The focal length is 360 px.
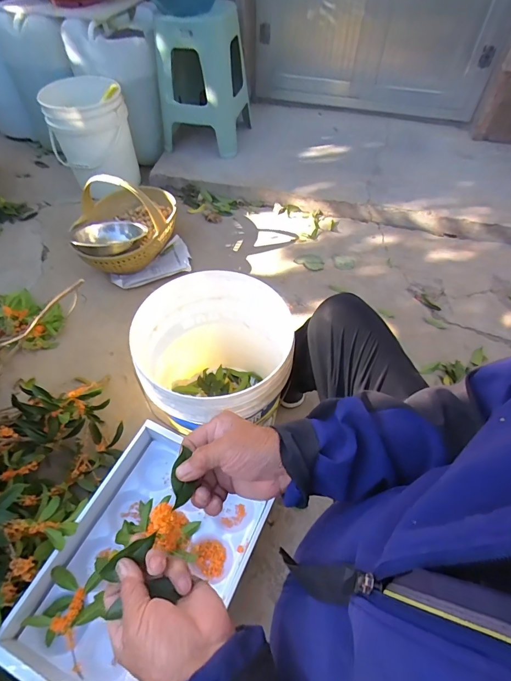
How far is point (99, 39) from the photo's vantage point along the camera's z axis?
5.074ft

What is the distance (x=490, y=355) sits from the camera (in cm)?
112.0

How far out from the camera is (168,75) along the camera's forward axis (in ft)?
5.407

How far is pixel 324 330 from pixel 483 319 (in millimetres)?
961

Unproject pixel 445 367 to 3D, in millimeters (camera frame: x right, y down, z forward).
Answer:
(576, 81, 1100)

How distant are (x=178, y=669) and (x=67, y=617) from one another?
0.575 metres

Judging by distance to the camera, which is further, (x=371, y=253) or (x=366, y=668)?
(x=371, y=253)

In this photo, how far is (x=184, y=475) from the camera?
34.8cm

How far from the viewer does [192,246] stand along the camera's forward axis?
1463 millimetres

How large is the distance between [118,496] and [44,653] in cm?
27.8

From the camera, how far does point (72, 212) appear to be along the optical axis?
1.709 meters

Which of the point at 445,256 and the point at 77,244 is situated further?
the point at 445,256

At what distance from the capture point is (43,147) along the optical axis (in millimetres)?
2127

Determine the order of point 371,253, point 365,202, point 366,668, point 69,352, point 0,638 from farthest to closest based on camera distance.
point 365,202, point 371,253, point 69,352, point 0,638, point 366,668

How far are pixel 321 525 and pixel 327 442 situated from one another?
0.395ft

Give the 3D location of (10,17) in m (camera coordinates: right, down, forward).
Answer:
(-1.065, -1.405, 1.575)

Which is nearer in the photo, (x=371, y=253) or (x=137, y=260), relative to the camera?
(x=137, y=260)

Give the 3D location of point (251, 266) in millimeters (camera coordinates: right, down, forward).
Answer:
(-15, -295, 1447)

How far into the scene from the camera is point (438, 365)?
110.6 centimetres

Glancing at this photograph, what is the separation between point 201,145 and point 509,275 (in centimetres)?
157.5

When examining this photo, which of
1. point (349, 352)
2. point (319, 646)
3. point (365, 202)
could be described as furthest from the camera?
point (365, 202)

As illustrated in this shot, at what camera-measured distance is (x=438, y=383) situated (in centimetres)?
108.3

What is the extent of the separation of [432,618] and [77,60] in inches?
87.67
